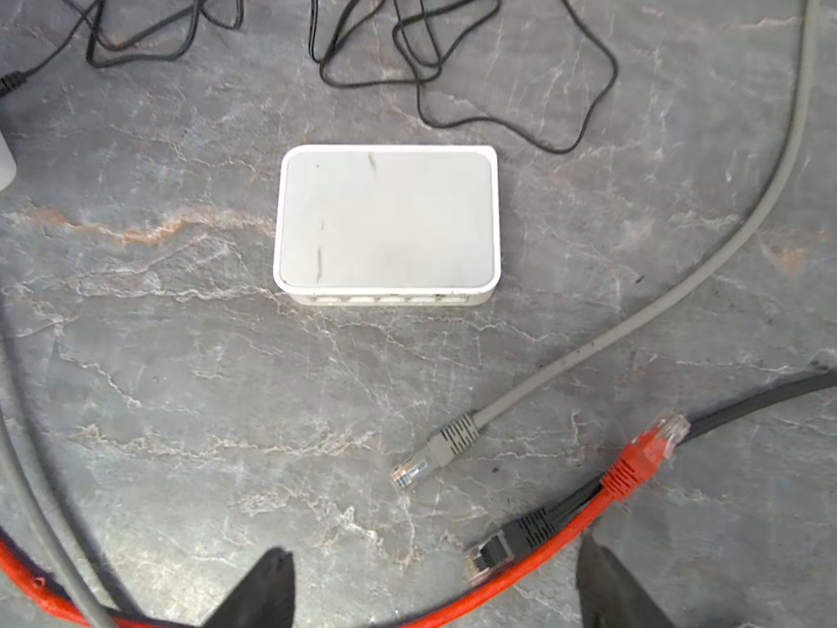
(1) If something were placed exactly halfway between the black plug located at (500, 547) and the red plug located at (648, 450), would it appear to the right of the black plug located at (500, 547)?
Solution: yes
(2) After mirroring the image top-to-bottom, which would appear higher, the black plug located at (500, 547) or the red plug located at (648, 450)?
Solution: the black plug
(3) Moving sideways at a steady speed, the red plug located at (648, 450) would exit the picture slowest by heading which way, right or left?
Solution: left
